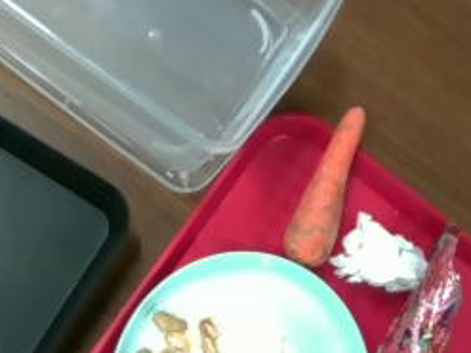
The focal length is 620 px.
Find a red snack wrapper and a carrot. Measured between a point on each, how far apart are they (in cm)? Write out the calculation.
Red snack wrapper: pixel (420, 331), depth ≈ 48.2 cm
Carrot: pixel (309, 239), depth ≈ 45.0 cm
Difference in the image plane ≈ 11.6 cm
Depth difference = 48.2 - 45.0 = 3.2 cm
Total distance = sqrt(difference in the image plane^2 + depth difference^2) = sqrt(11.6^2 + 3.2^2) = 12.0 cm
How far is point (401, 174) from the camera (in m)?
0.528
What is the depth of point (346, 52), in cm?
54.4
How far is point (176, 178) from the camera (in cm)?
46.1
